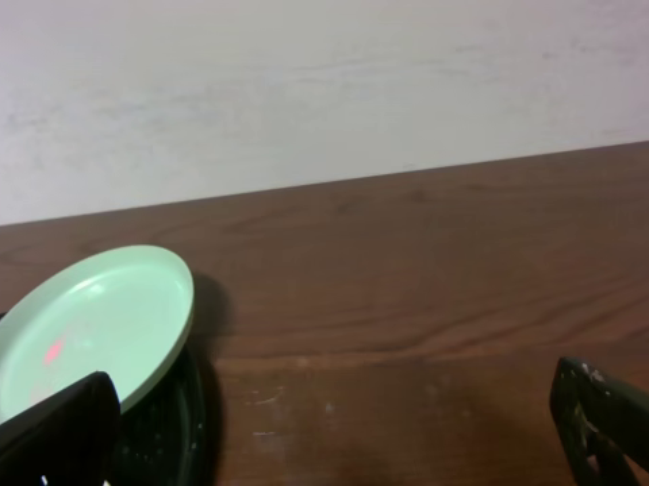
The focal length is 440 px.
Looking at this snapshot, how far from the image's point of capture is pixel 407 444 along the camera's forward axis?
264 millimetres

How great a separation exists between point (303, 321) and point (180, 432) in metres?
0.131

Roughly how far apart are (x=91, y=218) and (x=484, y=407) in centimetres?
57.3

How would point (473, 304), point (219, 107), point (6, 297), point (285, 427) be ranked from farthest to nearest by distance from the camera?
point (219, 107) > point (6, 297) > point (473, 304) > point (285, 427)

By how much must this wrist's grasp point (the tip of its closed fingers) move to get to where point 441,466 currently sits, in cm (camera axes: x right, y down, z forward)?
(6.7, 9.3, 15.5)

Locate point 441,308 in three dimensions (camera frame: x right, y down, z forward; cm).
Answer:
(9.7, 5.4, 36.5)

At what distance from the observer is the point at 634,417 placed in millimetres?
70

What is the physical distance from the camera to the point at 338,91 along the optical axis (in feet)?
1.841

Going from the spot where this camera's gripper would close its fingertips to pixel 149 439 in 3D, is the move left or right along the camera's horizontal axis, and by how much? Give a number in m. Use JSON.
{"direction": "left", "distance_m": 0.113}

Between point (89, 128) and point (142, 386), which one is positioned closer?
point (142, 386)

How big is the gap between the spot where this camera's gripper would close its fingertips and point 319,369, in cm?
23.8

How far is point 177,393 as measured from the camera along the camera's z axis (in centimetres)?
30.4

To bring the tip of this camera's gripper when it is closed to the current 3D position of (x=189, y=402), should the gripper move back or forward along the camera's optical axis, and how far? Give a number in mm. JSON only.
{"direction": "forward", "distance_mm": 200}

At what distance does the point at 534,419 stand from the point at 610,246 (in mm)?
222

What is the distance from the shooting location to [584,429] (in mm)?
84

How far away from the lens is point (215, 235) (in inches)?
20.79

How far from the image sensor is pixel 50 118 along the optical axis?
0.569 m

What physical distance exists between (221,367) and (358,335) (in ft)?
0.363

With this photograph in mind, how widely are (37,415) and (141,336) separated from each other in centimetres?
30.0

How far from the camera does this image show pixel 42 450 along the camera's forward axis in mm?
72

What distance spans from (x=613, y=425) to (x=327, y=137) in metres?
0.545

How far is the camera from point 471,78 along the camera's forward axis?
0.556 m

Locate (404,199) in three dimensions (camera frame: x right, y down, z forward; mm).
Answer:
(99, -54, 544)

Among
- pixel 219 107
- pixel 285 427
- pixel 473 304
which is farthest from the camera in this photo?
pixel 219 107

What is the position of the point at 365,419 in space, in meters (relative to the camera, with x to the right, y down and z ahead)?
(0.027, 0.114, 0.284)

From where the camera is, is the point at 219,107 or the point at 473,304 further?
the point at 219,107
